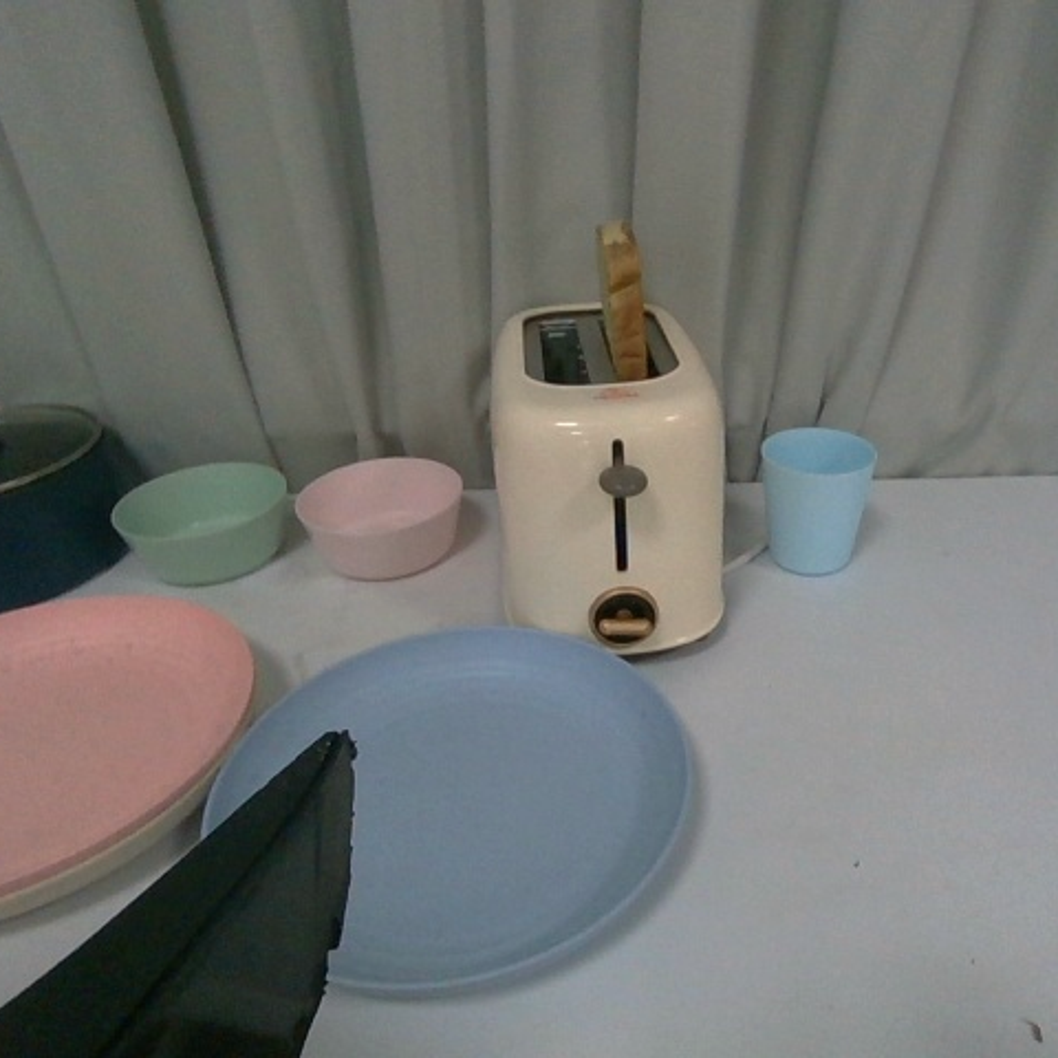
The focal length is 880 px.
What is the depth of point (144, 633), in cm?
53.8
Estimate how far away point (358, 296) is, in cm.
61.5
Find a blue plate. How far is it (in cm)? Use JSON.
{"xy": [523, 770], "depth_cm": 44.8}
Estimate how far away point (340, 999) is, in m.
0.34
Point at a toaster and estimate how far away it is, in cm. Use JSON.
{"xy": [611, 468], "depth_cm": 44.9}
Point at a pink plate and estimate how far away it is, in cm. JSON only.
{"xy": [67, 726], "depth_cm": 47.9}
